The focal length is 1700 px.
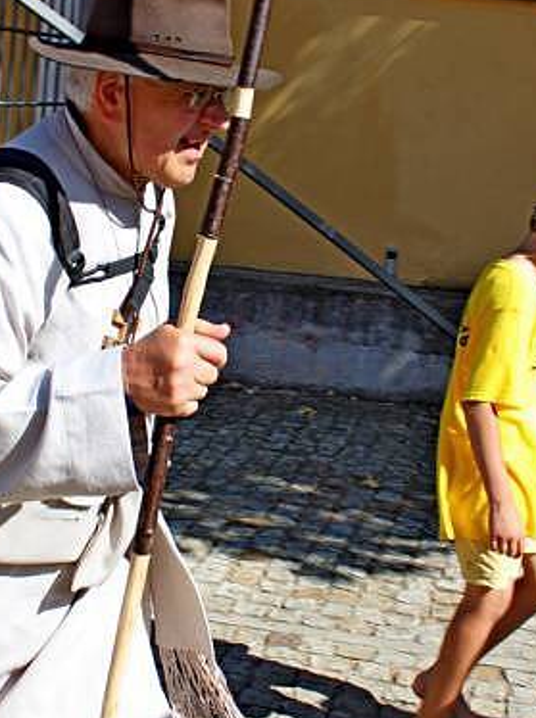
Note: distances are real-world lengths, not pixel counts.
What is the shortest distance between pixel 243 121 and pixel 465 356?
2147mm

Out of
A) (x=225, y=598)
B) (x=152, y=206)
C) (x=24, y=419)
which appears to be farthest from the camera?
(x=225, y=598)

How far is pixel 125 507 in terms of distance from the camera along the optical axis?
295 cm

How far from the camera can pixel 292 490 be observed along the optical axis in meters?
7.80

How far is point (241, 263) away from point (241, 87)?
842cm

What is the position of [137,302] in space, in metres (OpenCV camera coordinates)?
(-0.22, -0.10, 2.92)

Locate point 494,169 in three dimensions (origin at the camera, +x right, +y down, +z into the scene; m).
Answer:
(1.40, -1.16, 10.56)

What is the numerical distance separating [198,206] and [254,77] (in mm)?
8257

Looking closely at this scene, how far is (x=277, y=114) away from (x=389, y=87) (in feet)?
2.35

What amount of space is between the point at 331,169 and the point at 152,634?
771 cm

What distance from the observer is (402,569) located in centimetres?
673

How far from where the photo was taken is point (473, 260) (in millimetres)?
10685

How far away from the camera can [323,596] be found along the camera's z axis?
20.6ft

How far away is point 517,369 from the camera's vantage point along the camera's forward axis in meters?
4.52

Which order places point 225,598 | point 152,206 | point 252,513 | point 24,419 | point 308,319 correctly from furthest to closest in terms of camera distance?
point 308,319 → point 252,513 → point 225,598 → point 152,206 → point 24,419

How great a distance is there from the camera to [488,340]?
14.8ft

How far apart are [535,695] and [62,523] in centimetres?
297

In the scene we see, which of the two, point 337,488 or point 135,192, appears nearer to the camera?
point 135,192

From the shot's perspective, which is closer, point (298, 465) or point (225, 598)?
point (225, 598)

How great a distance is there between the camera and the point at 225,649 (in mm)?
5633

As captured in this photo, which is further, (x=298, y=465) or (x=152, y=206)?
(x=298, y=465)

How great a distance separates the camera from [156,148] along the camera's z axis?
9.47 feet

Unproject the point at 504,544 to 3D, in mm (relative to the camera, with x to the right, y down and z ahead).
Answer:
(632, 496, 4535)
